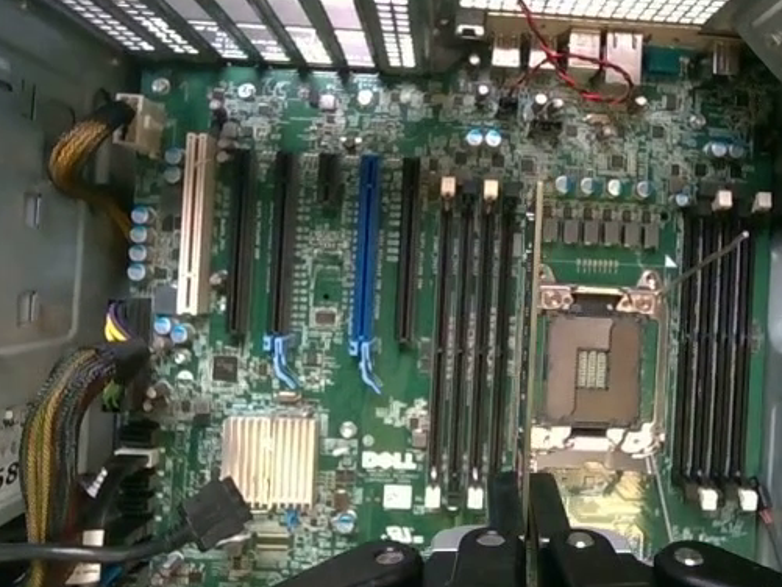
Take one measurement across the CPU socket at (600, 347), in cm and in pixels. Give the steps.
Physical span ≈ 8.7 cm
Edges: (595, 460), (603, 287)
Span in pixels = √((603 − 595)² + (460 − 287)²) = 173 px
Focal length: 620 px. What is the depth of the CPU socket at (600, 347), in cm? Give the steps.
Distance from the camera = focal length × physical span ÷ span in pixels = 620 × 8.7 ÷ 173 = 31.2 cm
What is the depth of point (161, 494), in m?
0.30
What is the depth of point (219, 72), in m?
0.30
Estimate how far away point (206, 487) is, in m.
0.25
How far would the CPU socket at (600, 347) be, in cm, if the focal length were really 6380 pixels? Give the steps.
Distance from the camera = focal length × physical span ÷ span in pixels = 6380 × 8.7 ÷ 173 = 320.8 cm
